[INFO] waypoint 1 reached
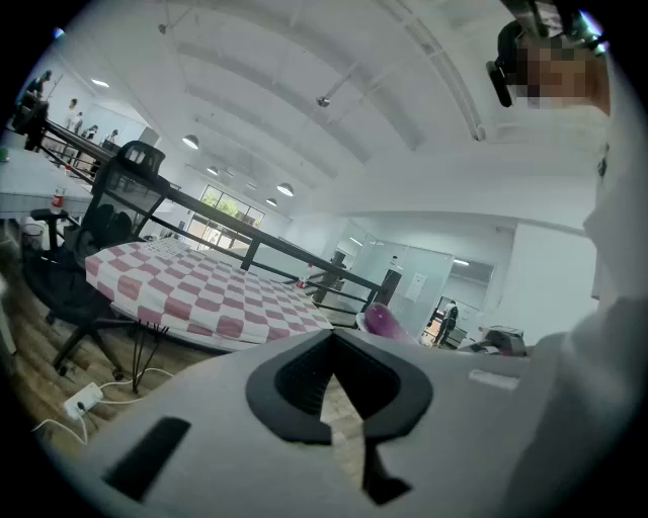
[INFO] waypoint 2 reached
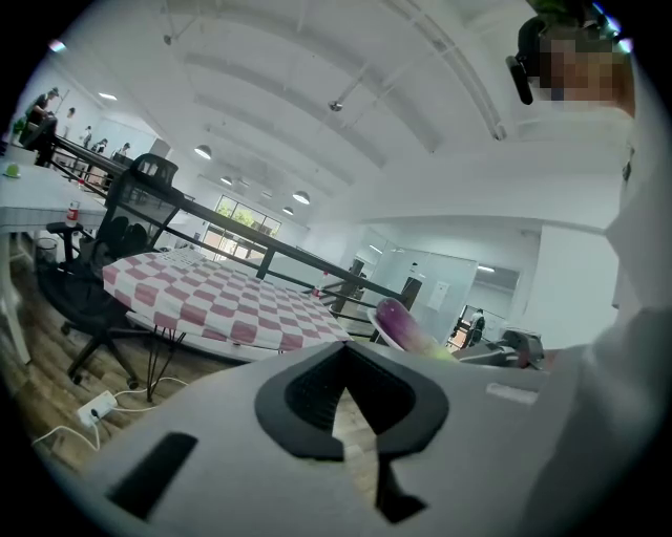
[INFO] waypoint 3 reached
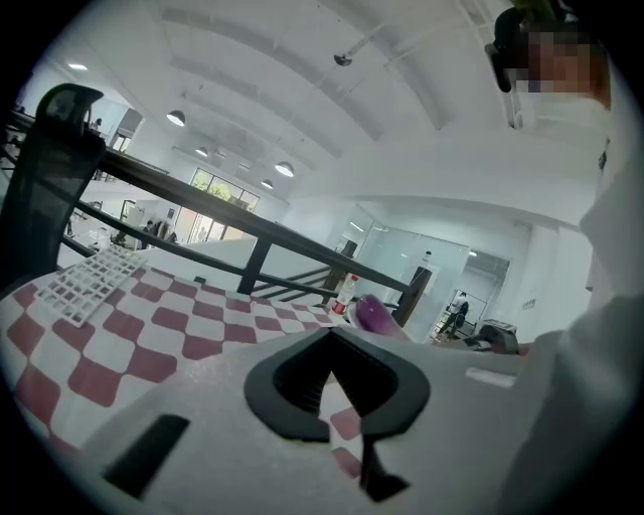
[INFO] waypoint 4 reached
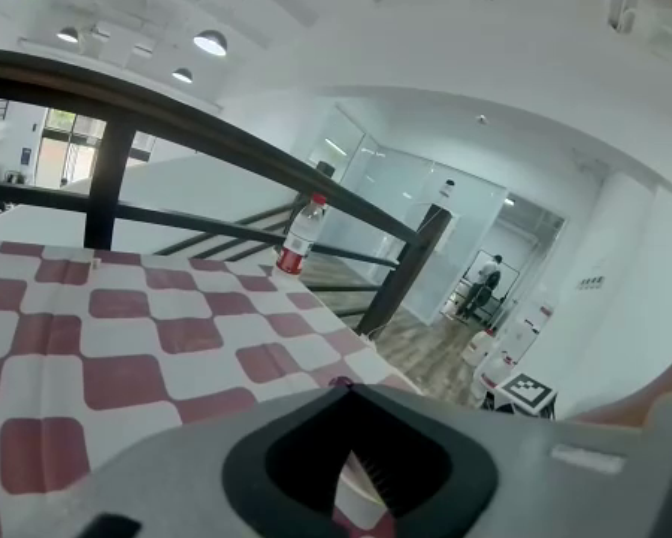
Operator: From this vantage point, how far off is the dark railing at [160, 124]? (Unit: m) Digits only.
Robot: 0.34
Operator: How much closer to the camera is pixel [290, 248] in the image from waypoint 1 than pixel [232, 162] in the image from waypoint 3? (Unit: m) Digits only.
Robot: 3.67
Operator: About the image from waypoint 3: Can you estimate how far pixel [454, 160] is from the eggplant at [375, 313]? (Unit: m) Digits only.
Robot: 2.59
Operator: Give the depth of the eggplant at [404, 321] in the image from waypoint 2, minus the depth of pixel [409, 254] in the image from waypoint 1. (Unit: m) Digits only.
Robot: -3.84
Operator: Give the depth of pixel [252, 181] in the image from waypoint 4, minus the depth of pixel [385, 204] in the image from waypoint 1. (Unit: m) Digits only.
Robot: -0.60
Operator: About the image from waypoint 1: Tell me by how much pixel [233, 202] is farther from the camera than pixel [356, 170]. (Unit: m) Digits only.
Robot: 2.08
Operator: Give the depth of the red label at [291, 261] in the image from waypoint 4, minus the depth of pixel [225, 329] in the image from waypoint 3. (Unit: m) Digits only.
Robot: 0.19
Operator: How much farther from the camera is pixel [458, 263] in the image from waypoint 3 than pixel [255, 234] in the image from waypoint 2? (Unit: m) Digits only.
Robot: 1.74
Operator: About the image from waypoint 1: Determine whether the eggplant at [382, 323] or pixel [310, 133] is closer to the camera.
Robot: eggplant at [382, 323]
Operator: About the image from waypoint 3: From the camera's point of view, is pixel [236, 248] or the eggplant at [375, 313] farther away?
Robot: pixel [236, 248]
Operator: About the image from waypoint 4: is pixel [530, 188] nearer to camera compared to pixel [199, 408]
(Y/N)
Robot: N
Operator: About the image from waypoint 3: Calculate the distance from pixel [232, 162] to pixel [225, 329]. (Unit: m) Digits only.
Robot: 6.89
